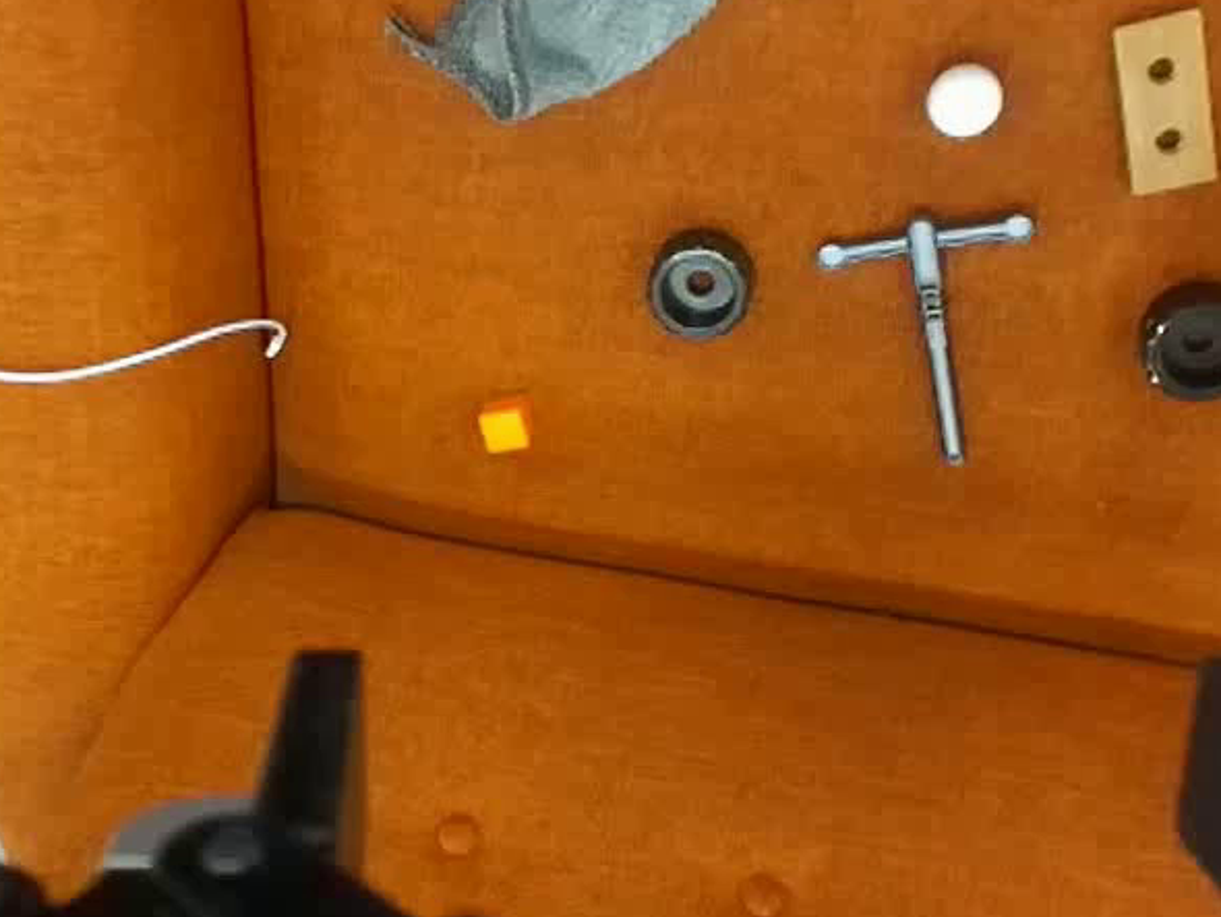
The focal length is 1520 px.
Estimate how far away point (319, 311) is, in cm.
96.9
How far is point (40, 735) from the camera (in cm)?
103.9
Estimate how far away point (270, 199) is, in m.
0.942
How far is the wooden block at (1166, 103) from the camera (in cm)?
76.9
